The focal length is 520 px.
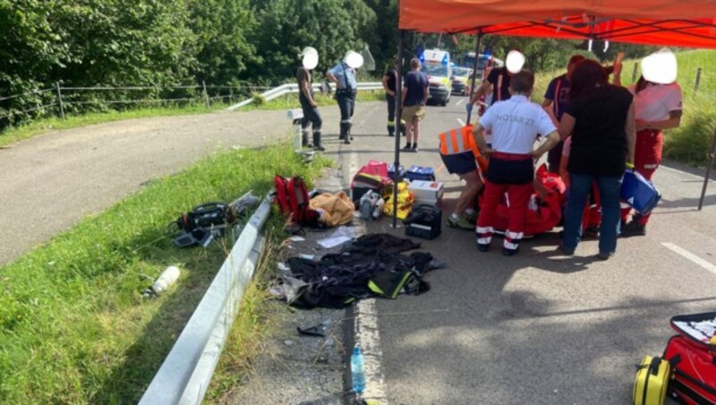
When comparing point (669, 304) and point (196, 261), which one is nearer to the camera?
point (669, 304)

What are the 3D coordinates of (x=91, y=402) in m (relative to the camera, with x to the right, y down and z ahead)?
(-1.51, 1.13, 2.95)

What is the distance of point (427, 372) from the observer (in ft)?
10.8

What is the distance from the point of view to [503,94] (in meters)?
7.87

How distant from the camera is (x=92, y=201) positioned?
799 cm

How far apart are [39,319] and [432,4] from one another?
433 cm

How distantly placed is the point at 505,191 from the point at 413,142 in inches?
243

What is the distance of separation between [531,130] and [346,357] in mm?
2787

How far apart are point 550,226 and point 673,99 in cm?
192

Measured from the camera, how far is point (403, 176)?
736cm

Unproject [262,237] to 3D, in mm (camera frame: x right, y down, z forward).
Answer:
(-931, 345, 5086)

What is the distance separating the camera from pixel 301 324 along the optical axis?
12.8 ft

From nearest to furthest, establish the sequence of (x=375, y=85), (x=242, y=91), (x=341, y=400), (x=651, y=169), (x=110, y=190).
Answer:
(x=341, y=400), (x=651, y=169), (x=110, y=190), (x=375, y=85), (x=242, y=91)

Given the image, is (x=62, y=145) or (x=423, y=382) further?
(x=62, y=145)

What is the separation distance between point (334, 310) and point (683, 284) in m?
3.10

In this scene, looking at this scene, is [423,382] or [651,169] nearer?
[423,382]

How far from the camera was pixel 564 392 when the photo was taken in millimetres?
3092

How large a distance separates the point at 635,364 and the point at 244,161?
6.87 m

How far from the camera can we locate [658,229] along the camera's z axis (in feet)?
19.9

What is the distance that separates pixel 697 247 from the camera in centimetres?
550

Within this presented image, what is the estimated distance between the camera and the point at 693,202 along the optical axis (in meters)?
7.30

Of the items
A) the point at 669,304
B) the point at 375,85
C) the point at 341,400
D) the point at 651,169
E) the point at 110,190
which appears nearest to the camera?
the point at 341,400

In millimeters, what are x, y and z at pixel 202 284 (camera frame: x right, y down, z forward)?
(-1353, 714, 4539)
